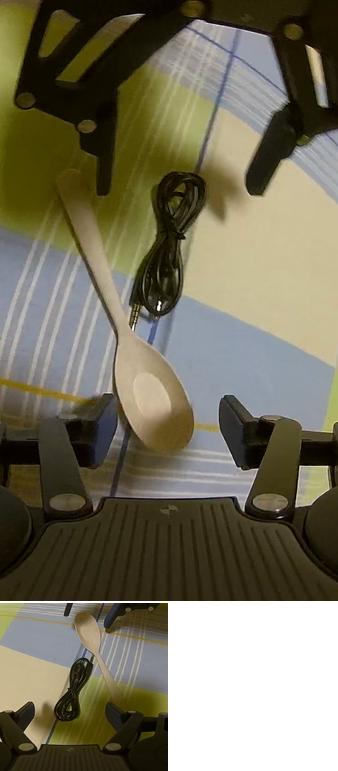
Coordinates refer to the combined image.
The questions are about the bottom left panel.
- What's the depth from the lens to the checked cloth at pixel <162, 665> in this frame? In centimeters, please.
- 15.4 cm.
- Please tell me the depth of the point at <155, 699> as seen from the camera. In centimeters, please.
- 14.6 cm.
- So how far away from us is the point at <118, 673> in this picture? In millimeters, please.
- 165 mm.
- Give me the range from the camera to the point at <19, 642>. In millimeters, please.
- 215 mm.
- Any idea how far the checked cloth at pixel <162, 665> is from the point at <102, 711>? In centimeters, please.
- 8.7 cm.
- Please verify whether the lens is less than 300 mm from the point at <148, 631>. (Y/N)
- Y.
